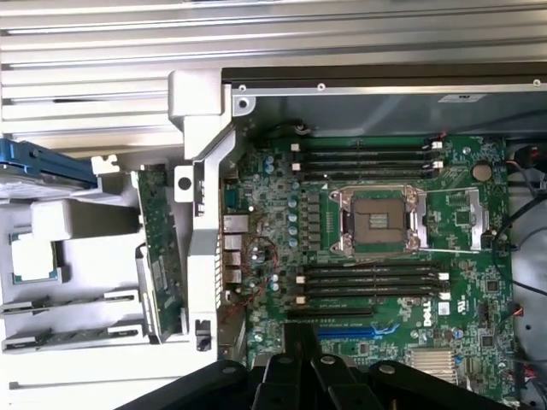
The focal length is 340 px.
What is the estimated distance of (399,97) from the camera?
24.9 centimetres

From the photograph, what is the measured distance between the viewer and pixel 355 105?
0.265m

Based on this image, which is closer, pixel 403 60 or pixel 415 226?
pixel 415 226

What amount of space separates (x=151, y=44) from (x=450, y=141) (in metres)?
0.355

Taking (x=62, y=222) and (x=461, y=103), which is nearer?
(x=62, y=222)

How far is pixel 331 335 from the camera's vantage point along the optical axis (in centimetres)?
34.8

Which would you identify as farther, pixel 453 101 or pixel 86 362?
pixel 86 362

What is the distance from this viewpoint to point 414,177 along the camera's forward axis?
360 mm

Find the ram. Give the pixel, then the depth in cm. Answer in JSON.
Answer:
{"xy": [161, 256], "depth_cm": 31.1}

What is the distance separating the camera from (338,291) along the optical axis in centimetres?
35.6

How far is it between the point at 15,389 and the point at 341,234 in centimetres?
40.0

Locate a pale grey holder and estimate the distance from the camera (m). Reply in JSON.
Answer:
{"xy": [51, 222], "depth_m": 0.233}

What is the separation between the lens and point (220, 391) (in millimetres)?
89

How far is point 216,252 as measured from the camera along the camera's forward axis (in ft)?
0.709

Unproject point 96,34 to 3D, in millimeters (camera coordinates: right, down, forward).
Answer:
(-206, -204, 388)

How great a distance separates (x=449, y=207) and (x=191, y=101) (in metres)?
0.292

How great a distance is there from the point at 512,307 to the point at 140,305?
0.397m

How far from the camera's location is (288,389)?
0.085 metres

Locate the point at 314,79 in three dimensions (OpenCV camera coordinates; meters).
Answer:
(0.027, -0.082, 0.213)
